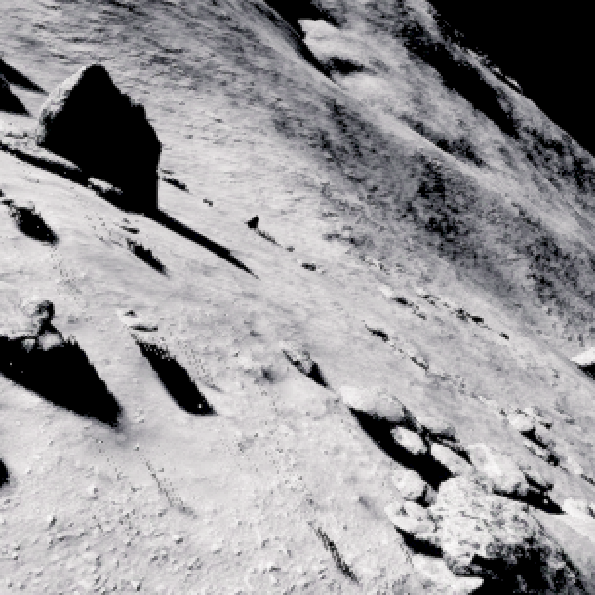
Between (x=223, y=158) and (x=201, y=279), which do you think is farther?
(x=223, y=158)

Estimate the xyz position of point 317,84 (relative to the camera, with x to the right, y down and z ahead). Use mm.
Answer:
(1551, -26055, 84819)

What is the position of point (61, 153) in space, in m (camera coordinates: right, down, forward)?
(-5.94, -3.57, 15.46)

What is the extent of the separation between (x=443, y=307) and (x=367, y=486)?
98.8 ft

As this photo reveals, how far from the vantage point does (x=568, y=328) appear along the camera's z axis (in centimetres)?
7919

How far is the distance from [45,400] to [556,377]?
32991 mm

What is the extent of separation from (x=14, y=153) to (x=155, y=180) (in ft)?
11.5

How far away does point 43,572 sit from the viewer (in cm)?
434

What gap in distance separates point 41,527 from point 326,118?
241 ft

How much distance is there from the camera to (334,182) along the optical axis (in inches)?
2158

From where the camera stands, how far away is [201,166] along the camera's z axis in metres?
35.6

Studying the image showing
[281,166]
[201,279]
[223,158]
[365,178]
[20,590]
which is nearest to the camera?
[20,590]

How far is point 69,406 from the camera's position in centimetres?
607

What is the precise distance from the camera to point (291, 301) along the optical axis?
1532cm

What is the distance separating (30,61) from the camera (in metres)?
37.6

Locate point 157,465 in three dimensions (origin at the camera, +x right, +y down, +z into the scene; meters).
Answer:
(-1.44, 1.72, 6.09)

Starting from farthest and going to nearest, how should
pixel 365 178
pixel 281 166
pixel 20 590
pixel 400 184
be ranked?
1. pixel 400 184
2. pixel 365 178
3. pixel 281 166
4. pixel 20 590

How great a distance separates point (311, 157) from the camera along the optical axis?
57512 millimetres

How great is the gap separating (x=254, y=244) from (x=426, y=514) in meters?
16.3

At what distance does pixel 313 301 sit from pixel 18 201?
960 cm

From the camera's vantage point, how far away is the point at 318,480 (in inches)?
280

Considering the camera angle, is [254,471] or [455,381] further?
[455,381]

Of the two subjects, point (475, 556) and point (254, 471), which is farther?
point (254, 471)
